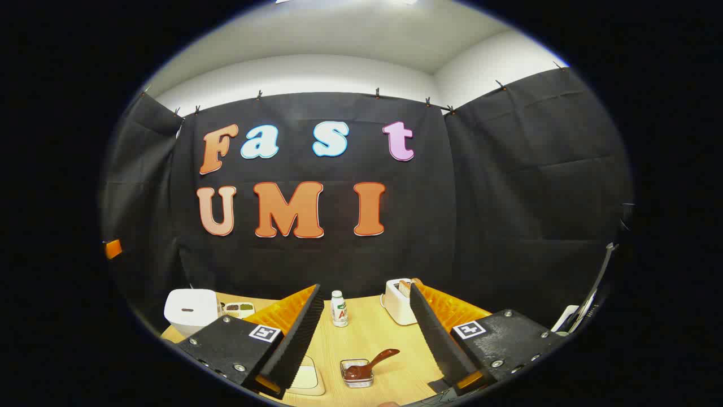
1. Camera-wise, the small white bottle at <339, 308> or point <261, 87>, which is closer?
small white bottle at <339, 308>
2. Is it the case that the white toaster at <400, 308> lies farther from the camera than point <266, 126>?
no
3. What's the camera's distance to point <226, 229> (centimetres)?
80.0
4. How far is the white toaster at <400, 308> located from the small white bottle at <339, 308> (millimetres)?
225
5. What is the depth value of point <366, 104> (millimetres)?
965
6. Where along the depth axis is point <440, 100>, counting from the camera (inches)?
55.4
